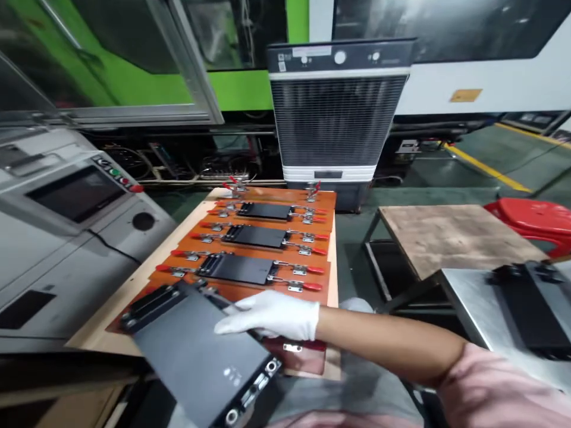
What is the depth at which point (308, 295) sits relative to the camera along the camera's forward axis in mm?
479

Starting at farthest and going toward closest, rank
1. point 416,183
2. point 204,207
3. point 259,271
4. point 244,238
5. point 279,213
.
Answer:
1. point 416,183
2. point 204,207
3. point 279,213
4. point 244,238
5. point 259,271

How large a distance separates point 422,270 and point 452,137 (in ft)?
4.93

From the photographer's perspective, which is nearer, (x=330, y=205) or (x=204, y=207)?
(x=330, y=205)

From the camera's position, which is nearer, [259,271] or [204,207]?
[259,271]

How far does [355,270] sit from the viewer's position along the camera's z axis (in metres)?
1.15

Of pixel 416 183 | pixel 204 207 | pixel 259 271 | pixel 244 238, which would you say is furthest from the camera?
pixel 416 183

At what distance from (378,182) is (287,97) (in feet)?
4.28

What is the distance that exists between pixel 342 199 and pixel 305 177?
0.36 m

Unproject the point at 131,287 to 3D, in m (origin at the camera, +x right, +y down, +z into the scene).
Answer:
(-0.445, 0.283, 0.582)

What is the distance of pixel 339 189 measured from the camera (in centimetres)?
124.0

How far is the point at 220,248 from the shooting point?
620mm

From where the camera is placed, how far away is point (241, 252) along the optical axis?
1.986 ft

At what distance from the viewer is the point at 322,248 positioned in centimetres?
59.4

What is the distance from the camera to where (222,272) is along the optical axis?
51.7 cm

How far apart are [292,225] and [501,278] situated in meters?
0.57

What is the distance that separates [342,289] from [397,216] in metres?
0.65

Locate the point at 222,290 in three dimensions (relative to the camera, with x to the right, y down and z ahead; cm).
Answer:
(-15.9, 26.2, 49.6)

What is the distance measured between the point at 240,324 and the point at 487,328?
19.21 inches

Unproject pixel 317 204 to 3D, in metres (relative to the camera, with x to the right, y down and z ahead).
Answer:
(0.137, -0.056, 0.787)

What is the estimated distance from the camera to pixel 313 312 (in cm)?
23.9

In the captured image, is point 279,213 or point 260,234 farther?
point 279,213

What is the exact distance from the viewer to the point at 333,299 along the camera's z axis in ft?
1.54
